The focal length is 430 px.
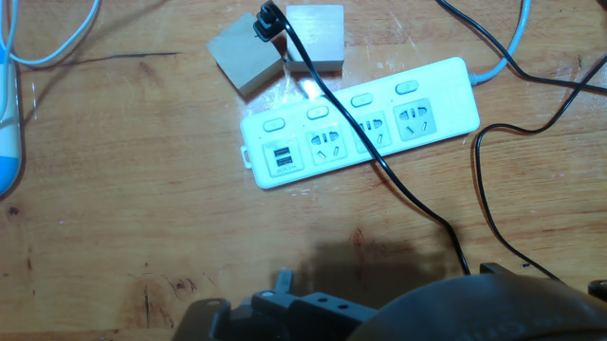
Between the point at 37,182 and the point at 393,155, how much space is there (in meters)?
0.35

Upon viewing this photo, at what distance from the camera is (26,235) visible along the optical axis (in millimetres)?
430

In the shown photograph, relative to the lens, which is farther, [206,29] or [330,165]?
[206,29]

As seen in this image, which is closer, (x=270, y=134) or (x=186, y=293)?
(x=270, y=134)

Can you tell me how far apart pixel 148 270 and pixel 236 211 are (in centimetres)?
10.6

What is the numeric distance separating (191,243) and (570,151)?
0.39 m

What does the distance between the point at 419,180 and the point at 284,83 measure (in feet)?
0.54

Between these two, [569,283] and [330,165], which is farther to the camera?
[569,283]

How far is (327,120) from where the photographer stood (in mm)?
394

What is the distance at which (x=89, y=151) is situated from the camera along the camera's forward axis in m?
0.43

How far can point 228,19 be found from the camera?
424 mm

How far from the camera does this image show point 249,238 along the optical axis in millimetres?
429

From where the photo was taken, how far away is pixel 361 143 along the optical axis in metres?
0.40

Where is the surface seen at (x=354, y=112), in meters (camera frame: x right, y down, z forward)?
(0.041, -0.055, 0.395)

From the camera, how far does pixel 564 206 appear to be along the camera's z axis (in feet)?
1.39

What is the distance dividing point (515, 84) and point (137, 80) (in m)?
0.37

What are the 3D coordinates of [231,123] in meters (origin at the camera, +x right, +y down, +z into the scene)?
(-0.077, -0.048, 0.426)

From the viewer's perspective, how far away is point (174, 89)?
0.43 m

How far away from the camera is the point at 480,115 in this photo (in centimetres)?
42.3

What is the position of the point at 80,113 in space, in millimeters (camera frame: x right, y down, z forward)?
(-227, -58, 427)

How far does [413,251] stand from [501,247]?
0.281 feet
